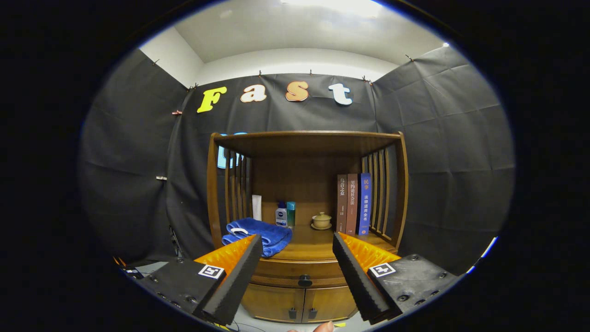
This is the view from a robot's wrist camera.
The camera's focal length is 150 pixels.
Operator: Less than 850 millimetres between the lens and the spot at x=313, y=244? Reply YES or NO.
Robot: YES
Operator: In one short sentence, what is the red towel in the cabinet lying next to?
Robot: The towel is blue rather than red, and it lies next to some small upright toiletry containers.
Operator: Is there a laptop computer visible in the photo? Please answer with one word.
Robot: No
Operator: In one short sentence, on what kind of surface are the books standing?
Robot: The books are standing on a shelf of a brown wooden cabinet.
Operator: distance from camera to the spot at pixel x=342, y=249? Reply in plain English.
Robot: Depth: 106 millimetres.
